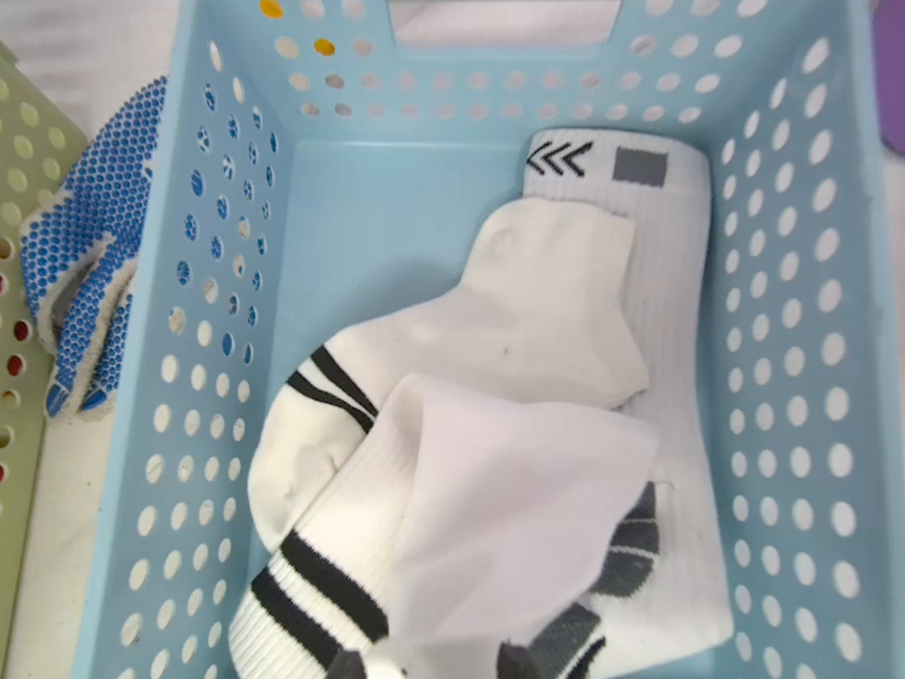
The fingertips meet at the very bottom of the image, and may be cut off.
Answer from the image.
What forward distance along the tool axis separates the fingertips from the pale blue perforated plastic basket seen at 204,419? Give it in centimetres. 9.3 centimetres
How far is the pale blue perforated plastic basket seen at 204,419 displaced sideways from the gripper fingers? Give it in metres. 0.082 metres left
